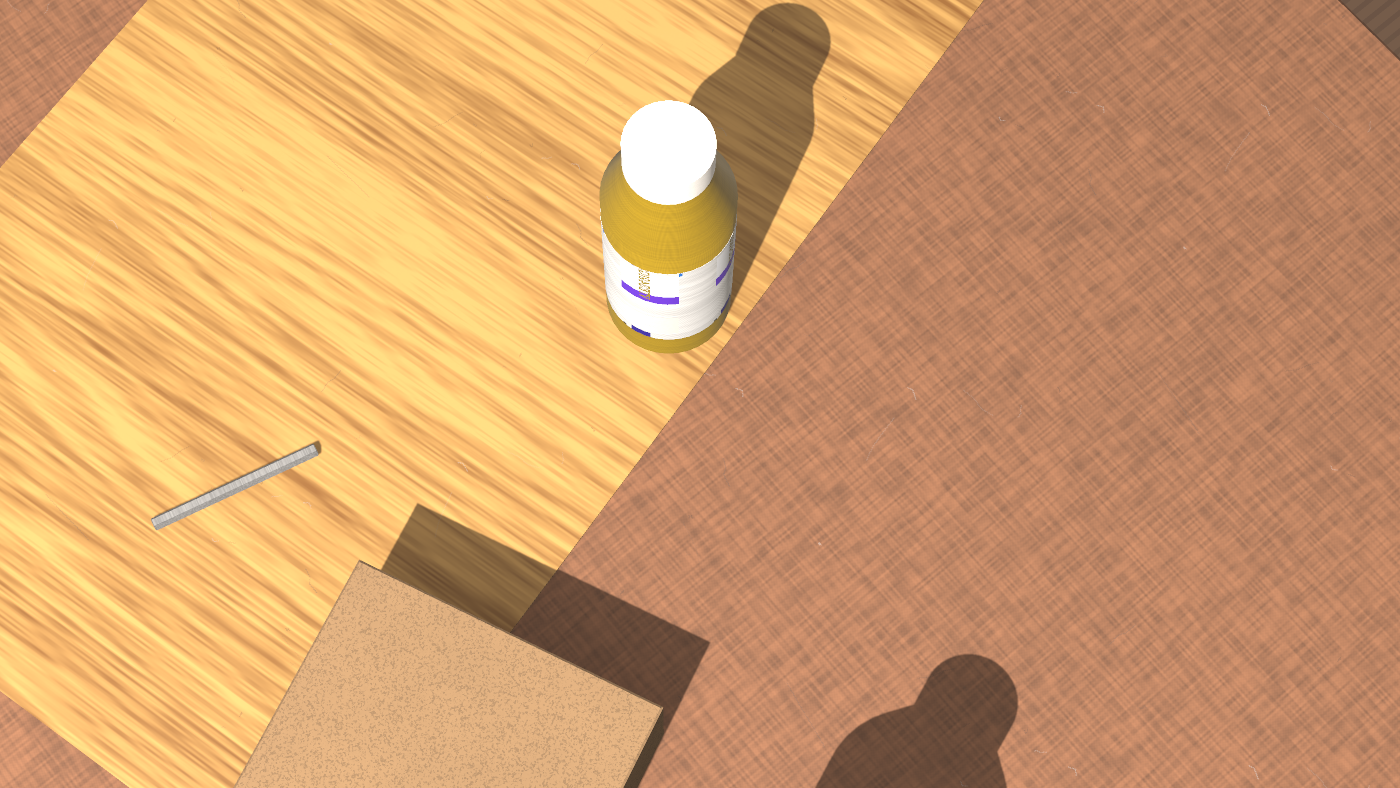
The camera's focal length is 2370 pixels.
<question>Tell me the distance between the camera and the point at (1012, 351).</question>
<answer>It's 33.8 in away.</answer>
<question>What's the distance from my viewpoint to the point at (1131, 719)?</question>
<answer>32.1 in or so.</answer>
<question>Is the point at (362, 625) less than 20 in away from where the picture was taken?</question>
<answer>No.</answer>
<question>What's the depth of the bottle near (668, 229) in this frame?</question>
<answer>Maybe 29.8 in.</answer>
